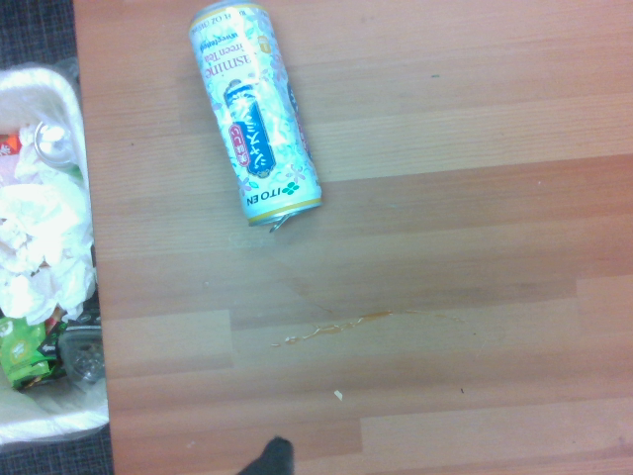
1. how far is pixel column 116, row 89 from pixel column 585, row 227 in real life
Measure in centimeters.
36.1cm
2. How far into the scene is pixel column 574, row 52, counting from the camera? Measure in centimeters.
44.8cm
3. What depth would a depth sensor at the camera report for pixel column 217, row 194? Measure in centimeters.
44.7cm
